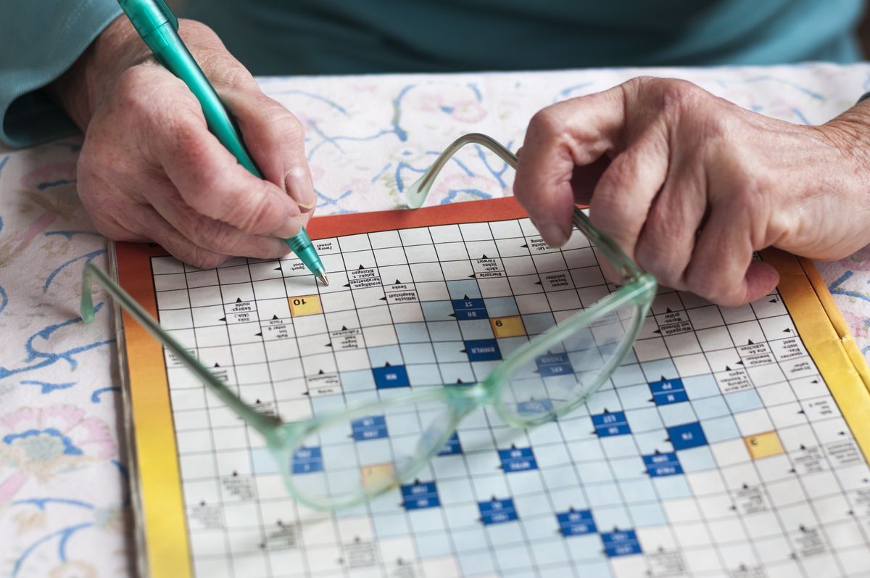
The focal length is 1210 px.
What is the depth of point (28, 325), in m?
0.431
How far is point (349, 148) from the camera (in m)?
0.504
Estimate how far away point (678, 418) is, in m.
0.410
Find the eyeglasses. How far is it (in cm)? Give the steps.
Pixel: (433, 413)
Endpoints: (251, 426), (642, 321)
Size in the image = √((642 - 251)² + (426 - 321)²) = 405 px
Actual size ≈ 13.0 cm
Distance = focal length · actual size / size in the image = 1210 · 13.0 / 405 = 38.8 cm
